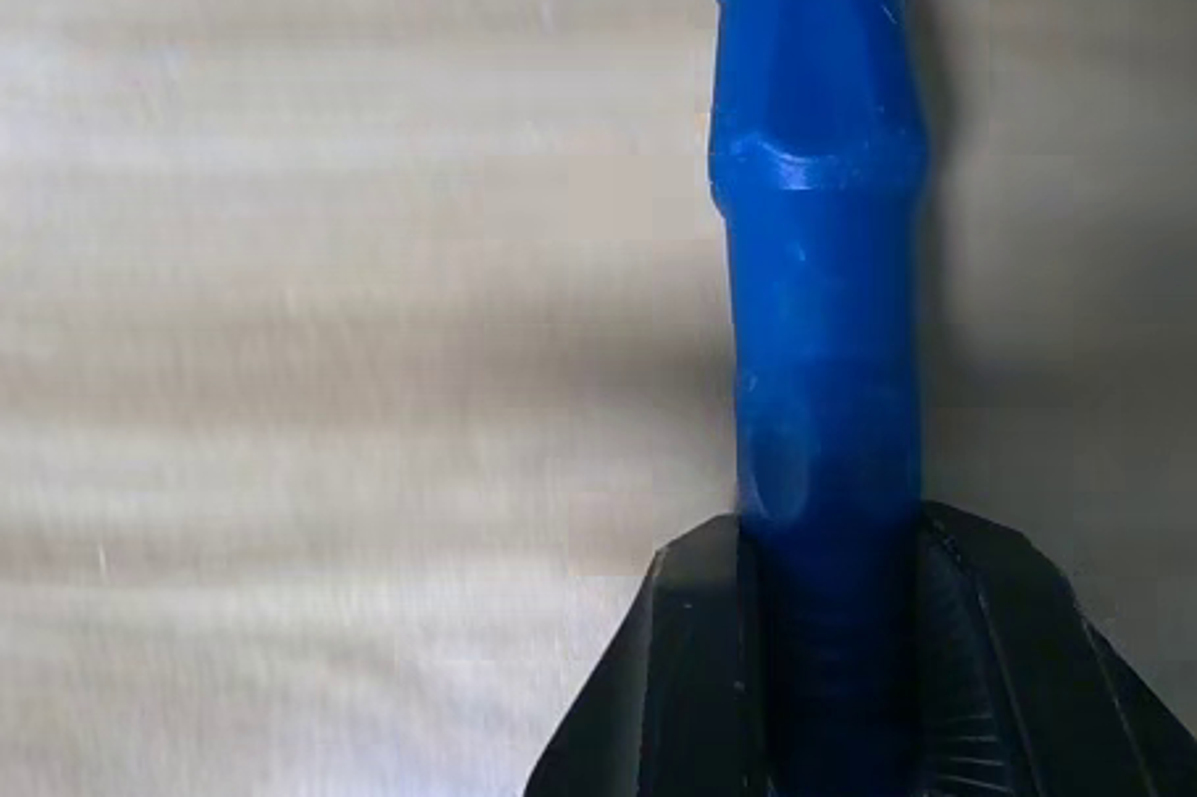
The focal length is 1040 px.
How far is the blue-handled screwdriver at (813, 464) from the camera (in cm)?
9.3
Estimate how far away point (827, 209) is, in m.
0.091
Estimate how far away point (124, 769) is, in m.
0.112
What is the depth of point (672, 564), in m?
0.082
